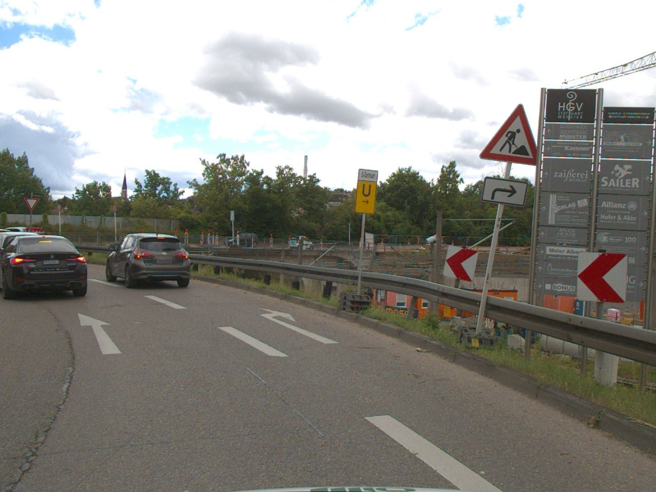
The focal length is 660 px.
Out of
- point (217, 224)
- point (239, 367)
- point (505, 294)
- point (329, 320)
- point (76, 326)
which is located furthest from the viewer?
point (217, 224)

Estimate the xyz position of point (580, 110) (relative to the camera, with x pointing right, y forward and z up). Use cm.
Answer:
(321, 840, 165)

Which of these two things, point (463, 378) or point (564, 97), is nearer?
point (463, 378)

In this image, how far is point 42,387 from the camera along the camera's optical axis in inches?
270

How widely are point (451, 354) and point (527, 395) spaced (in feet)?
6.59

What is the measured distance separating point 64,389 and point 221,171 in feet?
244

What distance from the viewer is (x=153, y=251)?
18.4 m

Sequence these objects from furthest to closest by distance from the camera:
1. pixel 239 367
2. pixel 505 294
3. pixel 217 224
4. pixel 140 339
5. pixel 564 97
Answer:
1. pixel 217 224
2. pixel 505 294
3. pixel 140 339
4. pixel 564 97
5. pixel 239 367

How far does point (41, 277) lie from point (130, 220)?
2324 inches

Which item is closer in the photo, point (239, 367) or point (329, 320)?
point (239, 367)

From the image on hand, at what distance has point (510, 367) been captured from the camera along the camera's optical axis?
729 centimetres

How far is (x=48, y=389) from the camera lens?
674 cm

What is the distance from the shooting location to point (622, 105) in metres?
8.24

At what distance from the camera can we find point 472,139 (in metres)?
8.67

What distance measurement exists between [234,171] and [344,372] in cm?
7357

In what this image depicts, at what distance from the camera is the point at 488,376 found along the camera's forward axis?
7.51 m

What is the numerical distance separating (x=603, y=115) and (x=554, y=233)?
1.49m

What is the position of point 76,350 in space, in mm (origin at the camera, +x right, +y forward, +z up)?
(-3450, 9090, -1363)

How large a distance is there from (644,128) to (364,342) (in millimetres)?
4683

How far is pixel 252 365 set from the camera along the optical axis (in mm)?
7973

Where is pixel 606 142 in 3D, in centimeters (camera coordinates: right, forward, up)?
(349, 828, 123)

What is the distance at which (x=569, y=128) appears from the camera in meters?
8.42

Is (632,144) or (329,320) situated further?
(329,320)
